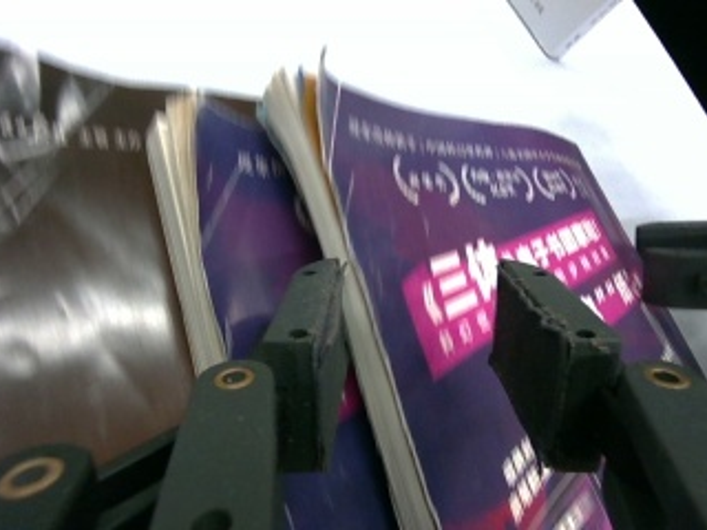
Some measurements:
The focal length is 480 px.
more distant of the spot at (x=597, y=363) / the spot at (x=208, y=206)	The spot at (x=208, y=206).
which farther the dark cover at (x=36, y=255) vs the spot at (x=553, y=27)	The spot at (x=553, y=27).
camera depth of the spot at (x=184, y=482)	4.9 cm.
the spot at (x=93, y=51) camera distance	13.7 cm.
3D distance between the dark cover at (x=36, y=255) and the spot at (x=184, y=482)	7.3 cm.
